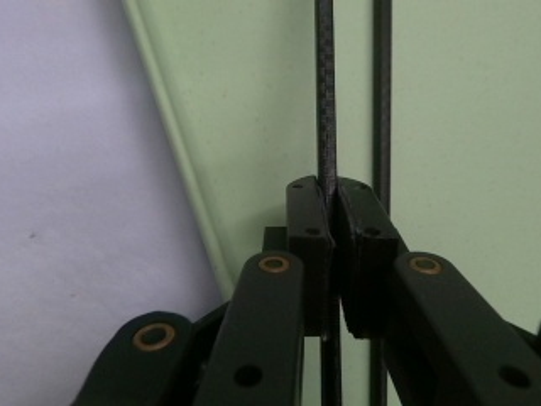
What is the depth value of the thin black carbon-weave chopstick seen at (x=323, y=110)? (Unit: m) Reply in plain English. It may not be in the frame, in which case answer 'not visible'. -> Around 0.100 m.
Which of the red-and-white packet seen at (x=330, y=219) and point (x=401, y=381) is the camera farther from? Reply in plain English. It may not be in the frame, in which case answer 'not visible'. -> not visible
